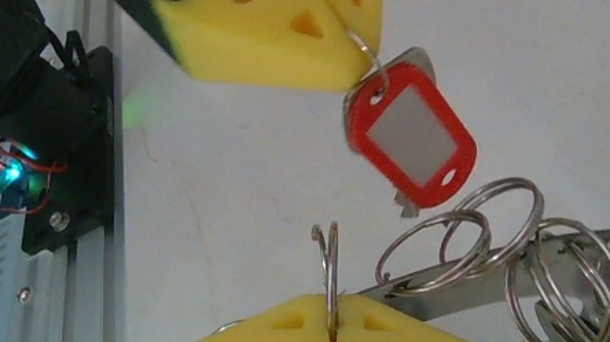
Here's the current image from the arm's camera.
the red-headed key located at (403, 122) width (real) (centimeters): 2.0
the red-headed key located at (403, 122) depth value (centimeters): 11.4
